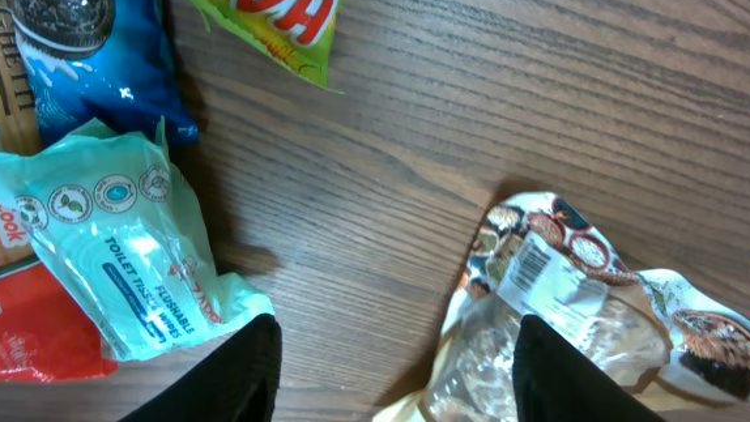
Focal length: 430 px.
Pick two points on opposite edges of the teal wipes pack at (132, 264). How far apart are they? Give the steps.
Physical size ≈ 10.2 cm
Opposite edges: (59, 141), (182, 346)
Size in pixels = √((182 - 59)² + (346 - 141)²) = 239 px
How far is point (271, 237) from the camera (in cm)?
22.3
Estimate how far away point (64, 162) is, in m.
0.15
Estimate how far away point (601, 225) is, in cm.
24.7
